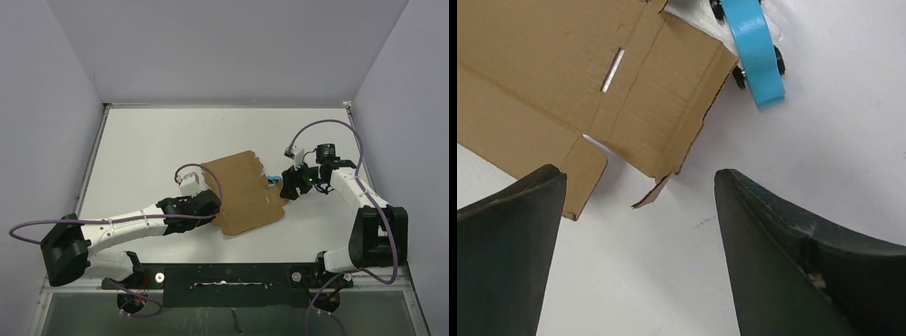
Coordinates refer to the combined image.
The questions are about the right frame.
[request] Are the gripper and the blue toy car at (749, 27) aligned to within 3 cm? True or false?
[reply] False
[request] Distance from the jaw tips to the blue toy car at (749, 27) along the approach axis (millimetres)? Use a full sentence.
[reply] The fingertips would draw level with the blue toy car at (749, 27) after a forward move of 54 mm.
